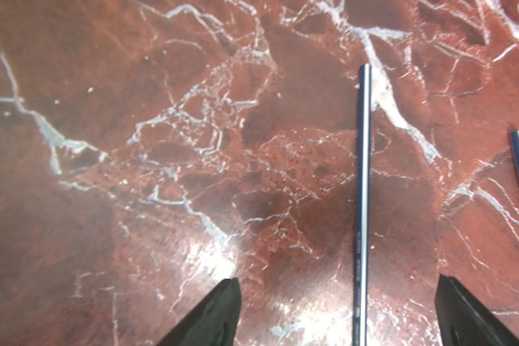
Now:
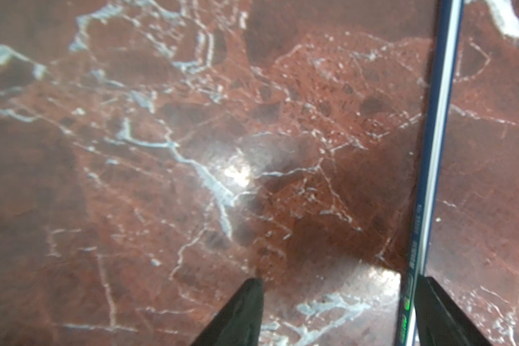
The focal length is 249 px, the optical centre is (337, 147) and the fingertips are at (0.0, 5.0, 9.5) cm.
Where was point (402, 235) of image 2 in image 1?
[348, 261]
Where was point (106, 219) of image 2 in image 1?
[127, 262]
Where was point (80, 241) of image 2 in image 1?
[102, 282]
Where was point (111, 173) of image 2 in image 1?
[138, 225]
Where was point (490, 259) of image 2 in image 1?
[413, 276]
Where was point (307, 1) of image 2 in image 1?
[280, 112]
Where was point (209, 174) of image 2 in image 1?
[210, 222]
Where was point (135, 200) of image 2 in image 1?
[152, 245]
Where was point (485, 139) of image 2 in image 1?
[396, 189]
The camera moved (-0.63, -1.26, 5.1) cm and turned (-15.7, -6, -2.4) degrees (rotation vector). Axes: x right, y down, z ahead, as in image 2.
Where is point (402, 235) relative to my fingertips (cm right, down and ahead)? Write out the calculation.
In image 1: (348, 261)
Lens distortion: small
Without the rotation = (348, 261) rotated by (15.7, 6, 2.4) degrees = (369, 187)
Shift in y = 187 - 235 = -48 px
Pixels from centre = 187 - 147 = 40 px
Depth = (focal length * move down - pixels from centre * move ahead) / shift = (249 * (-1.26) - 40 * 5.1) / (-48) = (-313.74 - 204) / (-48) = -517.74 / (-48) = 10.8 cm
Right of the camera ~ 2.8 cm
Down from the camera ~ 3.6 cm
Offset = (right, down, depth) - fingertips = (2.8, 3.6, 10.8) - (0.0, 5.0, 9.5) = (2.8, -1.4, 1.3) cm
Between the fingers? no
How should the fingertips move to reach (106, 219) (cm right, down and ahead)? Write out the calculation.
In image 1: (127, 262)
Lens distortion: small
Without the rotation = (127, 262) rotated by (15.7, 6, 2.4) degrees = (179, 175)
Shift in x = 179 - 106 = 73 px
Pixels from centre = 179 - 337 = -158 px
Depth = (focal length * move right - pixels from centre * move ahead) / shift = (249 * (-0.63) - (-158) * 5.1) / 73 = (-156.87 - (-805.8)) / 73 = 648.93 / 73 = 8.9 cm
Right of the camera ~ -8.3 cm
Down from the camera ~ 2.4 cm
Offset = (right, down, depth) - fingertips = (-8.3, 2.4, 8.9) - (0.0, 5.0, 9.5) = (-8.3, -2.6, -0.6) cm
Between the fingers? no
